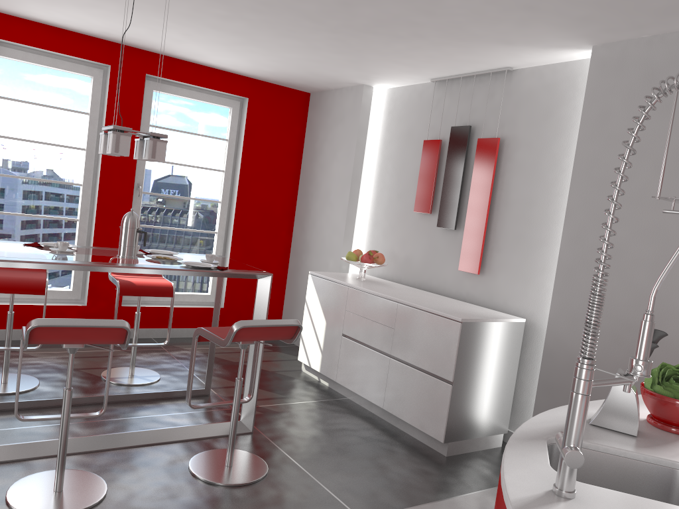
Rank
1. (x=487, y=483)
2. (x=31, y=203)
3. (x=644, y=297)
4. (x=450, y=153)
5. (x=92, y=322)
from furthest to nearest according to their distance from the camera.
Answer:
(x=31, y=203)
(x=450, y=153)
(x=487, y=483)
(x=644, y=297)
(x=92, y=322)

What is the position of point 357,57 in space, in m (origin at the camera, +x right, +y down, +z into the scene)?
(0.13, -1.50, 4.49)

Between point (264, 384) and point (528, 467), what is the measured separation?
3.40 metres

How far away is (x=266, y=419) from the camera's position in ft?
12.8

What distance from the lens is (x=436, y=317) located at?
375 centimetres

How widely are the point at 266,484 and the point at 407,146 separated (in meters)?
3.17

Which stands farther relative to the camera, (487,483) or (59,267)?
(487,483)

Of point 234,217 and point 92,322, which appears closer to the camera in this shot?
point 92,322

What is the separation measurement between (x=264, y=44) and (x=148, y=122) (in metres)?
1.56

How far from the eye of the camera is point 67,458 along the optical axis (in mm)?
2995

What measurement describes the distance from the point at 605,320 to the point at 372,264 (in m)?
1.90

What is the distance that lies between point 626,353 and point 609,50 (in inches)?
68.2

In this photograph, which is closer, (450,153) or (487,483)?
(487,483)

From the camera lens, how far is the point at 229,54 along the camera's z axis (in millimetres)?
4914

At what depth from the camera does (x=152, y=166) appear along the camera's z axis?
5479 millimetres

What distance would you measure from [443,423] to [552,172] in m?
1.79

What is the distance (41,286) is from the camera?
12.3 ft

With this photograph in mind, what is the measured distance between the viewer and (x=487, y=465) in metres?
3.62

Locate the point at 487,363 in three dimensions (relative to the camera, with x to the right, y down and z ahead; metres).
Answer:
(0.94, 0.70, 3.76)

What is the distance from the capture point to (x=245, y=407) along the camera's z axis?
366cm

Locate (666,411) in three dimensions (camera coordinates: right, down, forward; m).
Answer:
(1.03, 0.49, 1.85)

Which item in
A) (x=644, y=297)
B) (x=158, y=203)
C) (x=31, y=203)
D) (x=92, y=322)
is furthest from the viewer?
(x=158, y=203)

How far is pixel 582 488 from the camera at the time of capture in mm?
1352
